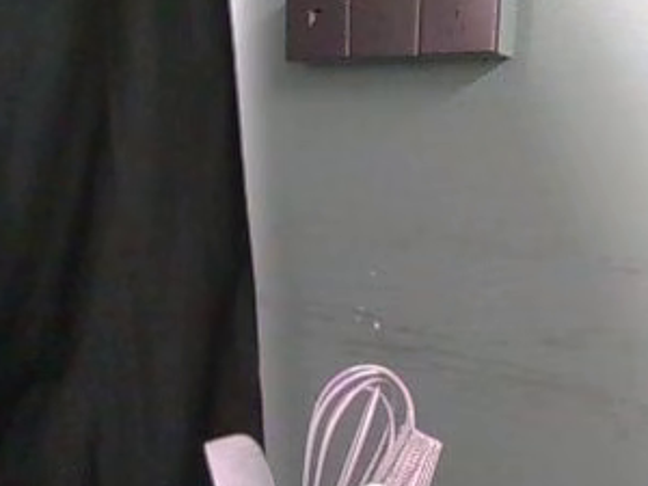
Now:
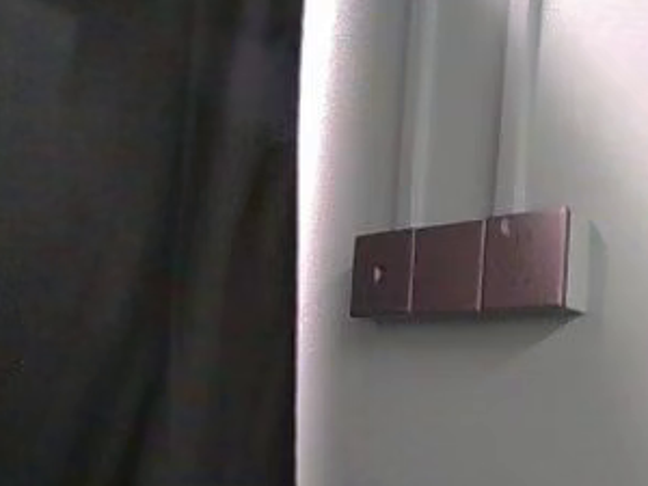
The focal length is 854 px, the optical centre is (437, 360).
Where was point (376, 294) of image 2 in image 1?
[311, 38]
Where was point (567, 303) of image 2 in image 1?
[499, 49]
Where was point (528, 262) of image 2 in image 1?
[462, 10]
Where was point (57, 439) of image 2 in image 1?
[22, 185]
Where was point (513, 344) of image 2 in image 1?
[445, 87]
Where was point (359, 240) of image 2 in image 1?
out of view
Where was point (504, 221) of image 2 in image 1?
out of view
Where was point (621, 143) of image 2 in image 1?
out of view
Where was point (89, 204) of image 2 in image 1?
out of view
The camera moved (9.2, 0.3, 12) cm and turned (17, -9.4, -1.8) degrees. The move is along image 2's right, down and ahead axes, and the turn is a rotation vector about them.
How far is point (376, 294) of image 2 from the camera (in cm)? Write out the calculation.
Match in image 1: (311, 38)
Lens distortion: small
Without the rotation = (311, 38) rotated by (-17, 9.4, 1.8) degrees = (462, 306)
Parallax in x = 462 - 376 = 86 px
Pixels from centre = 462 - 437 = 25 px
Depth = (focal length × move right - pixels from centre × move ahead) / parallax = (854 × 9.2 - 25 × 12) / 86 = (7856.8 - 300) / 86 = 7556.8 / 86 = 87.9 cm
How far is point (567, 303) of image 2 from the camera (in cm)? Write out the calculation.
Match in image 1: (499, 49)
Lens distortion: small
Without the rotation = (499, 49) rotated by (-17, 9.4, 1.8) degrees = (641, 315)
Parallax in x = 641 - 567 = 74 px
Pixels from centre = 641 - 437 = 204 px
Depth = (focal length × move right - pixels from centre × move ahead) / parallax = (854 × 9.2 - 204 × 12) / 74 = (7856.8 - 2448) / 74 = 5408.8 / 74 = 73.1 cm
